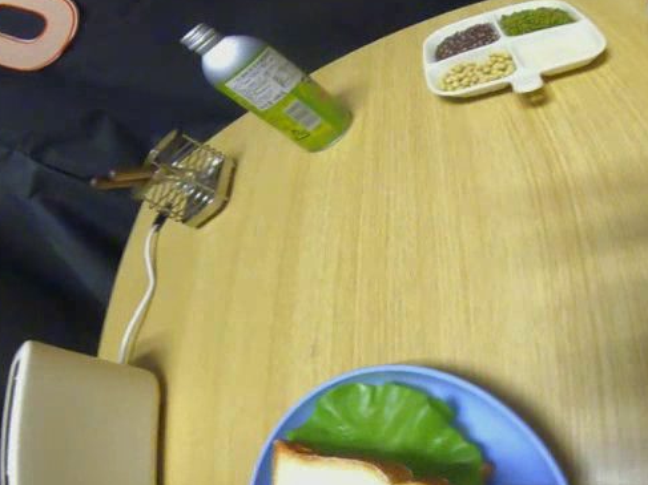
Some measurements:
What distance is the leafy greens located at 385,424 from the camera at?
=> 0.205m
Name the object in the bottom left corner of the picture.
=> It appears to be a cream-coloured toaster.
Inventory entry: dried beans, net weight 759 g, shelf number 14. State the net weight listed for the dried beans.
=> The listed net weight is 759 g.
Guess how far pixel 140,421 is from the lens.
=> 0.377m
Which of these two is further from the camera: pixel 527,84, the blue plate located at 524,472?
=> Pixel 527,84
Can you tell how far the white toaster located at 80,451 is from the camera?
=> 0.314m
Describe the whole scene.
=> A light wooden table with a curved edge holds a blue plate with bread and a green leaf, a cream toaster, a metal bottle, a wire basket holding utensils and a white divided tray of beans or seeds. Dark fabric fills the background beyond the table, and part of a pinkish-orange looped object shows in the top left corner.
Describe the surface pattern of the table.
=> The table has a light wood grain with fine streaks running along it.
